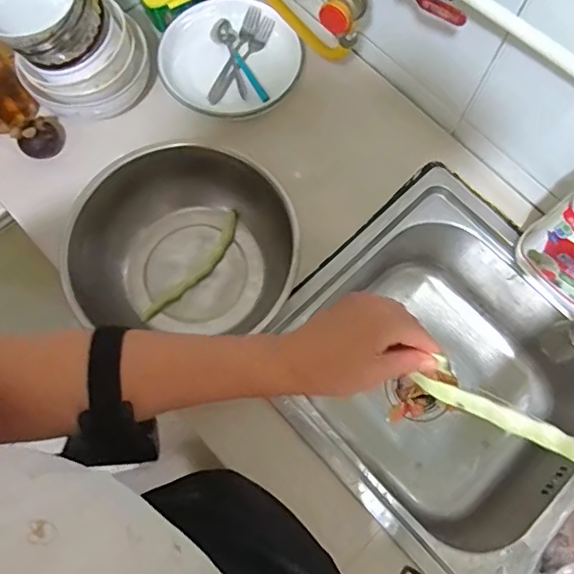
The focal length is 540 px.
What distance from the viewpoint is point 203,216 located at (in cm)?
73.9

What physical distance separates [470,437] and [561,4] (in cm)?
62.1

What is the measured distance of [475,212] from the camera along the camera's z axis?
0.76m

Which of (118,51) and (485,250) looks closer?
(118,51)

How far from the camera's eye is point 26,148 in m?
0.73

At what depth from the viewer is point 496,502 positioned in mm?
781

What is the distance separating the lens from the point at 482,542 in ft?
2.27

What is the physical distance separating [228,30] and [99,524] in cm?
71.8

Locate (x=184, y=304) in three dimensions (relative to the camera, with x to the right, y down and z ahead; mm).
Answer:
(-134, 21, 715)

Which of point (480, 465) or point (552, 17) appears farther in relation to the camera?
point (480, 465)

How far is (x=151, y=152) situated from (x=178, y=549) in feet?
1.52

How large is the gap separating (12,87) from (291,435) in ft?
2.01

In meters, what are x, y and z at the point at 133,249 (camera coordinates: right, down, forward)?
(-0.203, -0.051, 0.724)

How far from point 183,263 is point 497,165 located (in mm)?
485

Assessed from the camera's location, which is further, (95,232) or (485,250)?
(485,250)

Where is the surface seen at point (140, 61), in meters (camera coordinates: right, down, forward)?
(-0.204, -0.316, 0.740)

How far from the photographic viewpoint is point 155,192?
696 mm

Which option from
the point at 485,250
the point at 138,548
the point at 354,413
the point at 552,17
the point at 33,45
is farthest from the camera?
the point at 354,413

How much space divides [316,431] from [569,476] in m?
0.32

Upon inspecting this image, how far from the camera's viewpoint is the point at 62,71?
0.68 m

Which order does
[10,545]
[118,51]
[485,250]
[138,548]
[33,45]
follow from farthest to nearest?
[485,250] > [118,51] > [33,45] > [138,548] > [10,545]

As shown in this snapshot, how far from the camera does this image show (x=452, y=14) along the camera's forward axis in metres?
0.49

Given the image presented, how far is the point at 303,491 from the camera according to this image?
0.67 m
